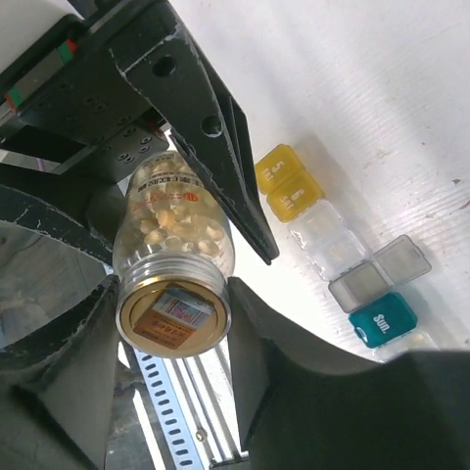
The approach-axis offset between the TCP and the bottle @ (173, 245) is 6 millimeters.
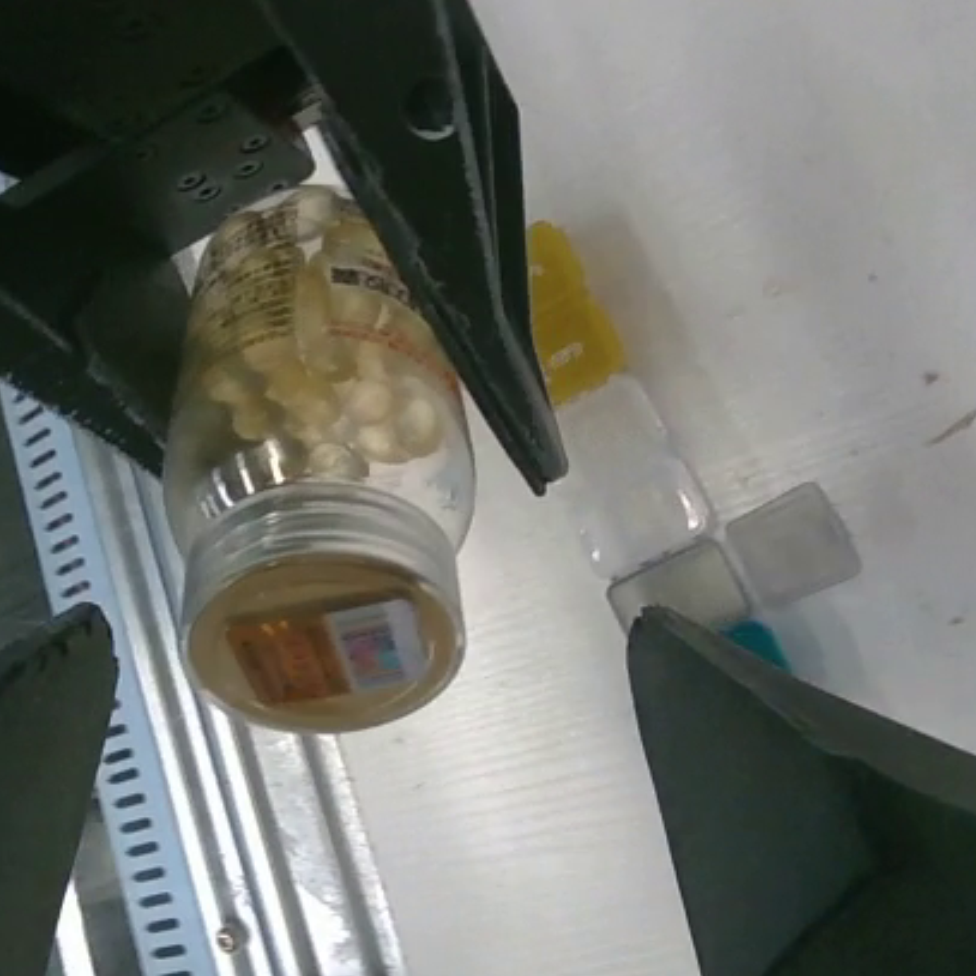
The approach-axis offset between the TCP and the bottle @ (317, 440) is 11 millimeters.
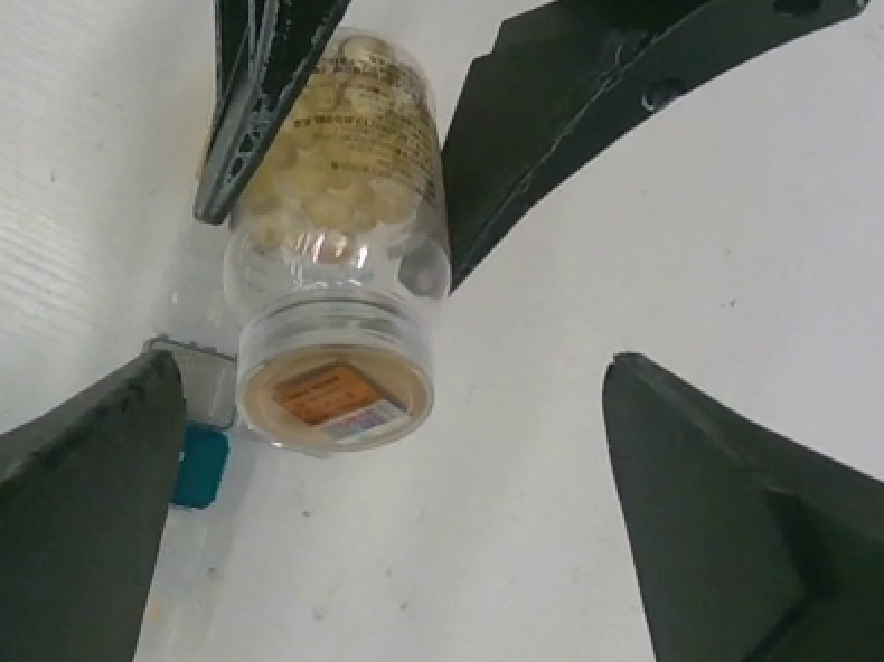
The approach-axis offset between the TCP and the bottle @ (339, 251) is 31 millimeters.
